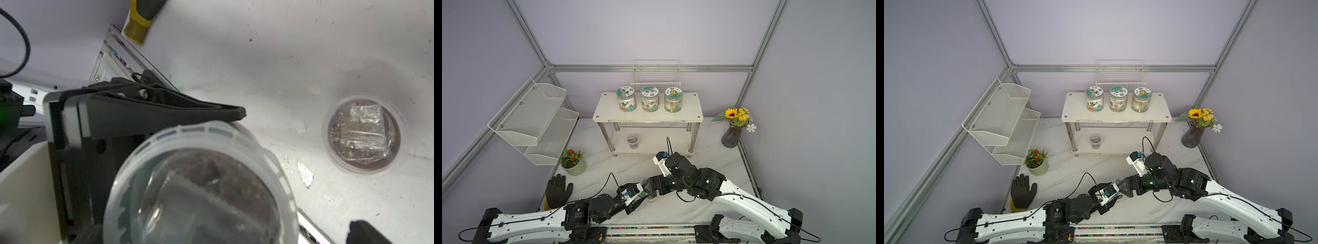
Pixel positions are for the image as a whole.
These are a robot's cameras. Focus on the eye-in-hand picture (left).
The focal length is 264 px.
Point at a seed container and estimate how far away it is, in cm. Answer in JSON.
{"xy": [200, 224], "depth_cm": 9.7}
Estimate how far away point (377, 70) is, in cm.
28.6
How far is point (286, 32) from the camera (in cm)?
36.0
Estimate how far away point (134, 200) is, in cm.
9.9
